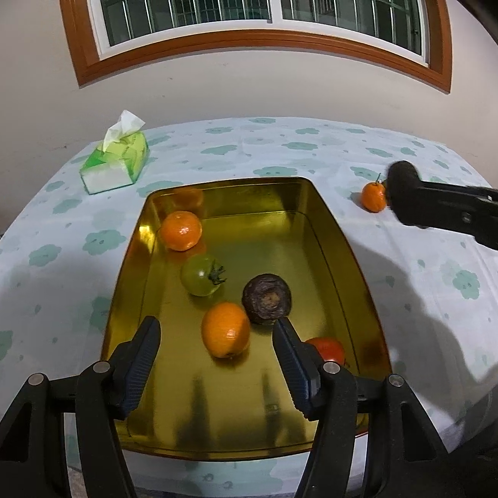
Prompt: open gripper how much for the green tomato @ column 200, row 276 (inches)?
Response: 1.4

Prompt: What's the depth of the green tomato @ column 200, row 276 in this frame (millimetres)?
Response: 187

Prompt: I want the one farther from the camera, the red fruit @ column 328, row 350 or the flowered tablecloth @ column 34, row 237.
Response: flowered tablecloth

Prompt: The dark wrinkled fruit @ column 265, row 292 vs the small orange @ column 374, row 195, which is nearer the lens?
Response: dark wrinkled fruit

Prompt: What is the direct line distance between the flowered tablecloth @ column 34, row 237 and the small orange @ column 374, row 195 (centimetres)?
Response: 51.2

